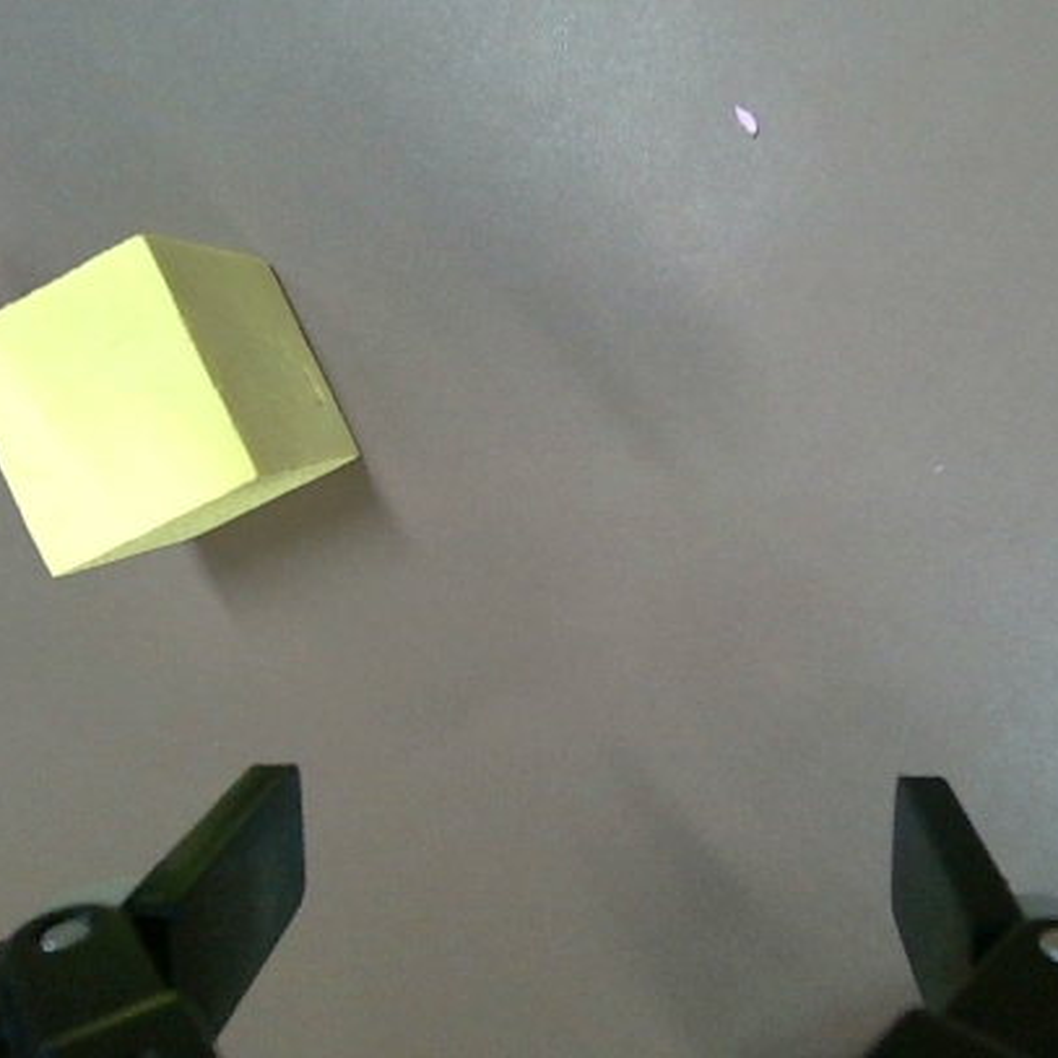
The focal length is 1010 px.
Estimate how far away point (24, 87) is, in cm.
29.2
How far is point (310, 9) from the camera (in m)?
0.281
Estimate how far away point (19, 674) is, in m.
0.309
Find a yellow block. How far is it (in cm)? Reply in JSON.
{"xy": [149, 396], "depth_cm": 23.4}
